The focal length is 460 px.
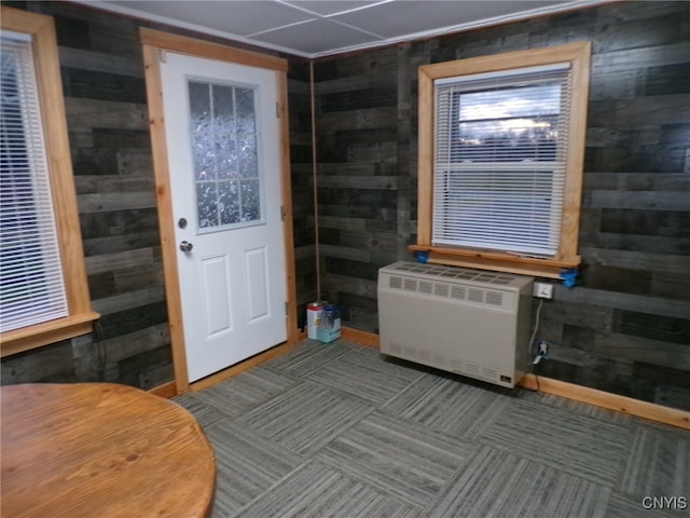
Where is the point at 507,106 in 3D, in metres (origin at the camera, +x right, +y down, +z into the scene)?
(1.01, -0.95, 2.88)

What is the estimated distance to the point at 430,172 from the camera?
323 cm

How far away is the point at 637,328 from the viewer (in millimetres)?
2623

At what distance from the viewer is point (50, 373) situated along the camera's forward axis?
7.91 ft

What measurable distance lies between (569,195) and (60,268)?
283 centimetres

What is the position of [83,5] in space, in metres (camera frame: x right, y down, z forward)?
(-1.32, -1.28, 2.34)

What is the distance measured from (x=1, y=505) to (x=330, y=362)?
8.46 feet

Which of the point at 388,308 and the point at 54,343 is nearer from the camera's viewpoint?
the point at 54,343

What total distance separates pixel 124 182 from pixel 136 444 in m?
1.82

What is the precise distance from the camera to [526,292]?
2826mm

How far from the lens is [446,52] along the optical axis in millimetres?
3023

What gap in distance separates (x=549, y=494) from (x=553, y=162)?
1794mm

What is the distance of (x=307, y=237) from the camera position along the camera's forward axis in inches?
152

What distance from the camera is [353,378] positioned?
3.23 metres

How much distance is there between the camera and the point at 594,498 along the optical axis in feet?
6.70

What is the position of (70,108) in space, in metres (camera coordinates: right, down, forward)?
(-1.39, -0.76, 2.34)

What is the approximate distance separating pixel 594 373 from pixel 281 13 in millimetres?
2779

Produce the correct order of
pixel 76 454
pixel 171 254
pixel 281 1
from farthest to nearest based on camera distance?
pixel 171 254, pixel 281 1, pixel 76 454

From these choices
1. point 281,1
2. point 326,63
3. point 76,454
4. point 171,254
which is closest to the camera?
point 76,454

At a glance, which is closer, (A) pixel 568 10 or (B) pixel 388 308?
(A) pixel 568 10

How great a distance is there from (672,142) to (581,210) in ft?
1.76

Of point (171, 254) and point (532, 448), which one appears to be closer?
point (532, 448)

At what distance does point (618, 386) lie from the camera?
2725 millimetres
